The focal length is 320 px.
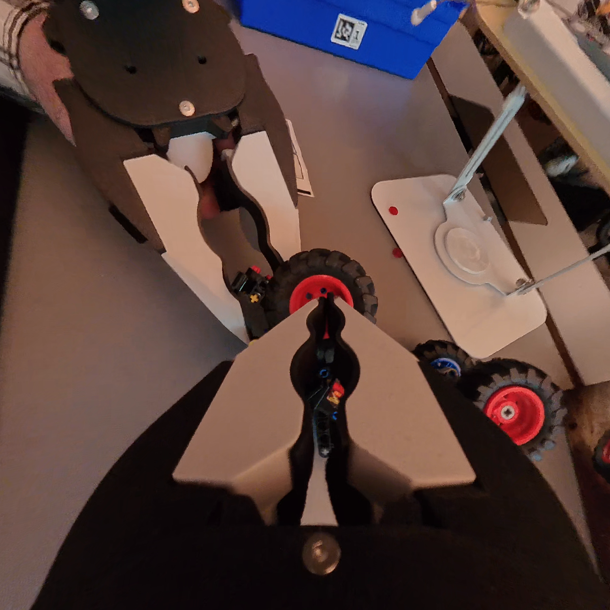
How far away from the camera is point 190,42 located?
0.509ft

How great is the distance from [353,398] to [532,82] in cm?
28.7

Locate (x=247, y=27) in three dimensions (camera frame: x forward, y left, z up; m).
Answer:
(0.431, 0.068, 0.337)

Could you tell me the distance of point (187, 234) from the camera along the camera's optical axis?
6.30 inches

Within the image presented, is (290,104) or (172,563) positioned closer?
(172,563)

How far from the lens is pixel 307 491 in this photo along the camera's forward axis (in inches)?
8.09

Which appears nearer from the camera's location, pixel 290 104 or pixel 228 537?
pixel 228 537

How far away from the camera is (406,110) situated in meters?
0.47

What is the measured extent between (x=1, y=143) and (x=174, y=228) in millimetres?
181

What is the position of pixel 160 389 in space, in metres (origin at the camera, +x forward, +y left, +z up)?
(0.210, 0.093, -0.056)

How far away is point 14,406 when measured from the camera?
0.603 feet

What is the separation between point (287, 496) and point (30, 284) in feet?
0.70

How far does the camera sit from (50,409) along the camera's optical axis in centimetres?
18.8

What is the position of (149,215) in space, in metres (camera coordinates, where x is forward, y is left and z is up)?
(0.154, 0.070, 0.039)

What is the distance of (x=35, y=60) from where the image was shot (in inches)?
7.09

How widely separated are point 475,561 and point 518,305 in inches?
15.31

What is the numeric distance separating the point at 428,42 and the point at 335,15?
0.14 meters

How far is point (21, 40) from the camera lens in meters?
0.18

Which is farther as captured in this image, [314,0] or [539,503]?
[314,0]

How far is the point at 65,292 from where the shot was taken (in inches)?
8.70

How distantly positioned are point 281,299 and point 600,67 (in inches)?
10.00
